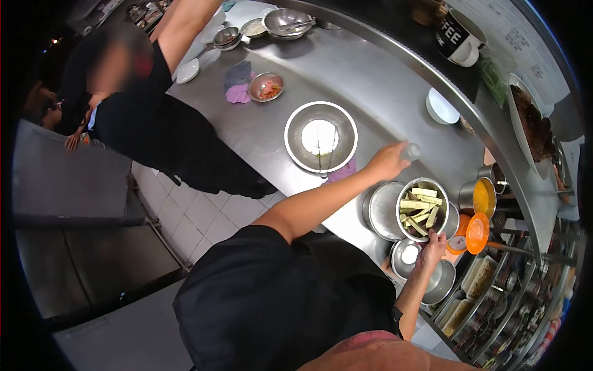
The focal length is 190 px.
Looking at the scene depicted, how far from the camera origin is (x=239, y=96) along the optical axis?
73.3 cm

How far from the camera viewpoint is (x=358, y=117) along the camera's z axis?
2.332ft

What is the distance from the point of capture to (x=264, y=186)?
1.23 meters

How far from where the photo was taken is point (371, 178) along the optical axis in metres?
0.42

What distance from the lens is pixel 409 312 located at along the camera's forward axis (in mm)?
351

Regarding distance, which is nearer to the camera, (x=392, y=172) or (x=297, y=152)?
(x=392, y=172)

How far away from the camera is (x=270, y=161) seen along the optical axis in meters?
0.72

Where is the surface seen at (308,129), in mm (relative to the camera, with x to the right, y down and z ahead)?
(15, -211, 670)

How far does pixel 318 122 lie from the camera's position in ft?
2.19

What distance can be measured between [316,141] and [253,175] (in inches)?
18.51

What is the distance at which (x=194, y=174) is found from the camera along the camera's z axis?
0.67m

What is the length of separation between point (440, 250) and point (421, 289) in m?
0.12

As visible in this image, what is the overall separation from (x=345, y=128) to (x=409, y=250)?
52.5 cm

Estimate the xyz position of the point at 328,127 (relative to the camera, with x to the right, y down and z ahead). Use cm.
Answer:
(9.1, -21.9, 66.6)

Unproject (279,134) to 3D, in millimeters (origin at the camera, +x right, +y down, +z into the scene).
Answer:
(-97, -211, 731)

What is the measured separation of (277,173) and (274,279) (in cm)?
54.4

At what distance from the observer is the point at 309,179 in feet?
2.33

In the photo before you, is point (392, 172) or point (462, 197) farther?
point (462, 197)

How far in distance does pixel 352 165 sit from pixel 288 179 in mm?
244

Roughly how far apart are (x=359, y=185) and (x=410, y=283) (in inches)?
12.08
